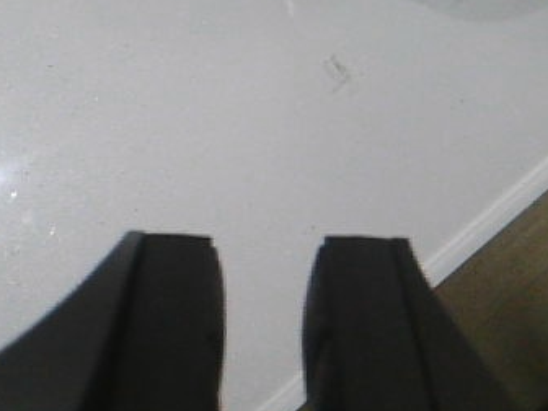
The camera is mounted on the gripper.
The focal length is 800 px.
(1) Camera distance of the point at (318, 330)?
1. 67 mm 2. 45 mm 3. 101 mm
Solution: 3. 101 mm
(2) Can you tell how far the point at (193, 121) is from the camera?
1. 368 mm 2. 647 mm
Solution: 1. 368 mm
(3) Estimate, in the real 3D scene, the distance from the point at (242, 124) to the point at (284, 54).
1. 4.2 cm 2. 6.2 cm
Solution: 1. 4.2 cm
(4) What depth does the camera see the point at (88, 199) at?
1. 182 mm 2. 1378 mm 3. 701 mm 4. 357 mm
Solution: 4. 357 mm
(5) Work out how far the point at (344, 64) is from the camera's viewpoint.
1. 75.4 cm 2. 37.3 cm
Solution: 2. 37.3 cm
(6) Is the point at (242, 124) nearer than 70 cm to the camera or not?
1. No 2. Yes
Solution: 2. Yes
